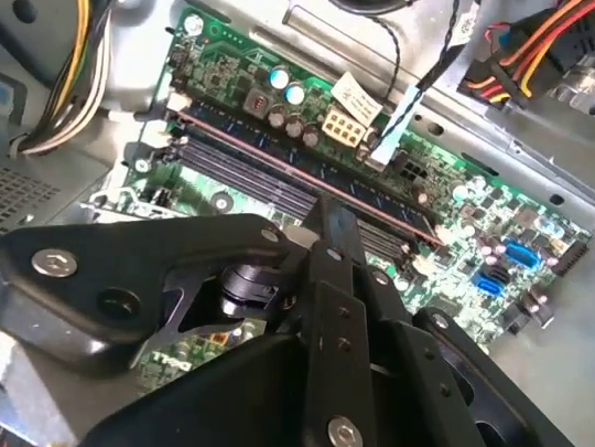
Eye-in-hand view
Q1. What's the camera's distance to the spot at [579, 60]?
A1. Somewhere near 14.8 cm.

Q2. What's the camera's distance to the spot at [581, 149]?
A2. Somewhere near 14.3 cm.

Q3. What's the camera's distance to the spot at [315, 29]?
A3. Somewhere near 20.7 cm.

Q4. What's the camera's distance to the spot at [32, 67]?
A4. Somewhere near 21.2 cm.

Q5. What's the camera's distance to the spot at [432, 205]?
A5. Somewhere near 23.2 cm.

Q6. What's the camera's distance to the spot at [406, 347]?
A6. Somewhere near 8.8 cm.

